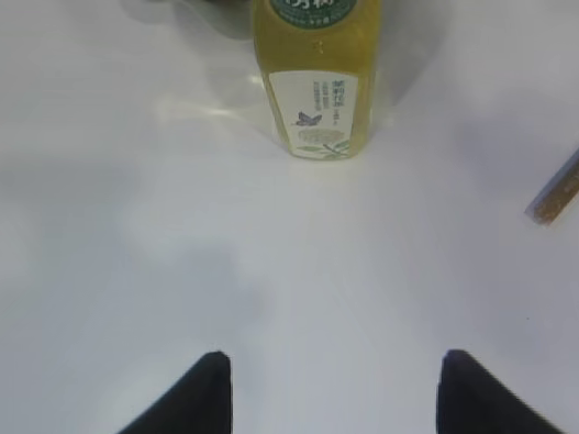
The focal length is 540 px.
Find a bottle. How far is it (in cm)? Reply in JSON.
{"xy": [314, 44], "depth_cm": 24.3}
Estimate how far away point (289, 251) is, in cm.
36.8
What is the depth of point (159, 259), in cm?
36.9
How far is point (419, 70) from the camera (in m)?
0.389
